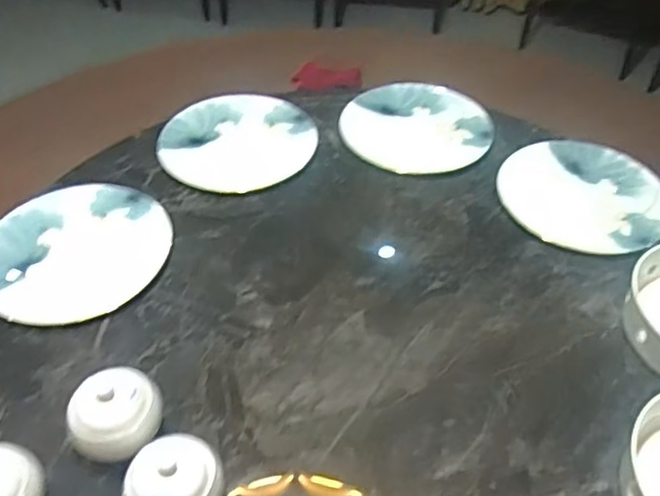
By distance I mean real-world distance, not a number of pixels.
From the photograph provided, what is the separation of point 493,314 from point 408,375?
6.32 inches

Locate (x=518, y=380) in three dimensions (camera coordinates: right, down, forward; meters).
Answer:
(0.247, 0.174, 0.846)

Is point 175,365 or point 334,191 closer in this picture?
point 175,365

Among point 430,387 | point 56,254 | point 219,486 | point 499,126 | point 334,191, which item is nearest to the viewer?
point 219,486

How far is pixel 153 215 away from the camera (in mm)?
1023

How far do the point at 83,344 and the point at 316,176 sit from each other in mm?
477

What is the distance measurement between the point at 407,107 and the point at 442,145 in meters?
0.121

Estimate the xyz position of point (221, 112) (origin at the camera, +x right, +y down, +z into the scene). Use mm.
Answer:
(-208, -258, 1234)

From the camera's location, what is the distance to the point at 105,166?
1127 millimetres

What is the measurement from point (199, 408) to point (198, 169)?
18.98 inches

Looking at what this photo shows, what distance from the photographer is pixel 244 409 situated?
0.812 metres

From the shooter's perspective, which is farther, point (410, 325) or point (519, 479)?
point (410, 325)

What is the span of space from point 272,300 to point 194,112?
488mm

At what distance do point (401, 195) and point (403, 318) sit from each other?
260mm

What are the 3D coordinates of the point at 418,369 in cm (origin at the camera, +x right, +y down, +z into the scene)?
(11.8, 16.2, 86.0)

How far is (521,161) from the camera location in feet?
3.790

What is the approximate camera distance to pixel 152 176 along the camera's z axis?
3.691 ft

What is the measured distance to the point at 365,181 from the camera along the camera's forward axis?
1120 millimetres

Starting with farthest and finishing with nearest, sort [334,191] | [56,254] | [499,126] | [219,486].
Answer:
[499,126] > [334,191] > [56,254] > [219,486]

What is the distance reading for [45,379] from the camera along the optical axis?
834 mm

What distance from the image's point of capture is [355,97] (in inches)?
50.87

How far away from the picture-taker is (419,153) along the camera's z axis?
46.78 inches

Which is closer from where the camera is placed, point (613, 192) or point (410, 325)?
point (410, 325)
